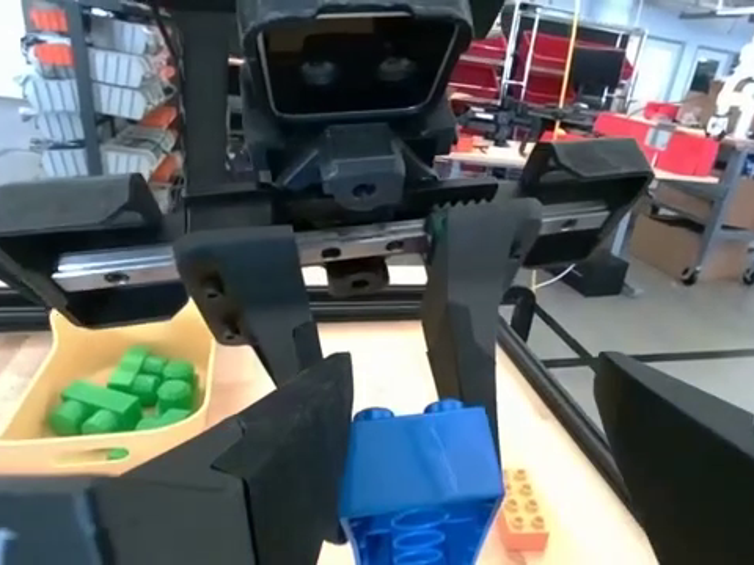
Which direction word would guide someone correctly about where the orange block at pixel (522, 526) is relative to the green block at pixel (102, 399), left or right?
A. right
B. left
A.
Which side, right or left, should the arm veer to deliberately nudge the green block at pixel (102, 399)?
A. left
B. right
A.
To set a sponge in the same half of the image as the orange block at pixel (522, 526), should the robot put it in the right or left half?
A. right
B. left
A.
